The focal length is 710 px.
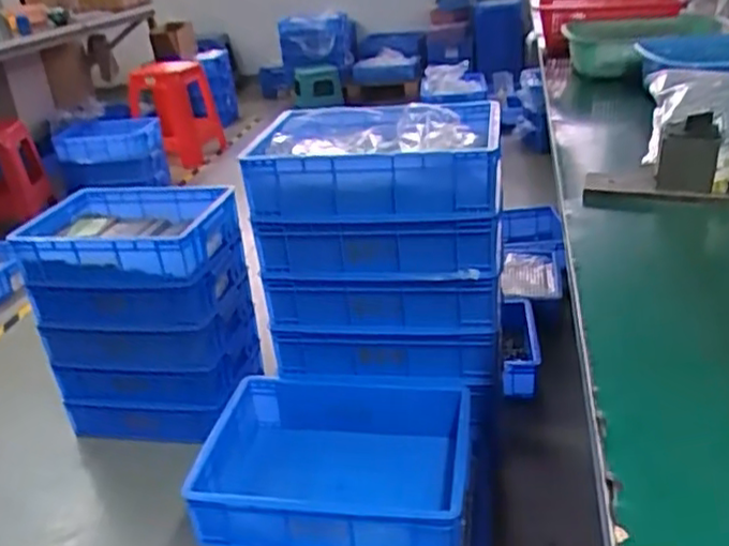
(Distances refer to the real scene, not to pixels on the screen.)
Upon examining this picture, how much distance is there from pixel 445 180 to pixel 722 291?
486mm

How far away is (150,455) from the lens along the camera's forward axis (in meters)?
1.667

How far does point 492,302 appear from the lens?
44.90 inches

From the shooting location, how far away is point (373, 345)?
4.015ft

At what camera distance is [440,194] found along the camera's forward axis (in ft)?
3.466

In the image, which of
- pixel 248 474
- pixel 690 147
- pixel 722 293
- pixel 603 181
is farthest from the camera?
pixel 248 474

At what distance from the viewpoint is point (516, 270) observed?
1.905 m

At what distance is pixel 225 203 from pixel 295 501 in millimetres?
749

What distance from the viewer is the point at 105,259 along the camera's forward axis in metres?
1.437

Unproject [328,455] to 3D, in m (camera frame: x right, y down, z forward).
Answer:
(-0.065, 0.330, 1.278)

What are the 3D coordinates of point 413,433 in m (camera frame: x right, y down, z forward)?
(0.086, 0.282, 1.245)

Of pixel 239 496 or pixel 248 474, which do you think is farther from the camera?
pixel 248 474

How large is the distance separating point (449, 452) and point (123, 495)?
0.923 m

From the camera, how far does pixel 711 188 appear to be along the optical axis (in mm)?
699

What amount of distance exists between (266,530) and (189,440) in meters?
0.640

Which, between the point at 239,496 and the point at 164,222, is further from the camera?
the point at 164,222

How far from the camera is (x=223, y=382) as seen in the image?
1.548m

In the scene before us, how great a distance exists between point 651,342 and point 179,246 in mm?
1054

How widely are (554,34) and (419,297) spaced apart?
0.562 meters

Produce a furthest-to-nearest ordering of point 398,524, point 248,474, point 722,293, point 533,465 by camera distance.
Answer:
1. point 533,465
2. point 248,474
3. point 398,524
4. point 722,293

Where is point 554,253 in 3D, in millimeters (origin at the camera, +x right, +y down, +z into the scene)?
(501, -52, 1866)

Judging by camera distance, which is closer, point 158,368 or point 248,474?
point 248,474

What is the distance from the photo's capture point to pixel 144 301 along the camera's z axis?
1464 mm
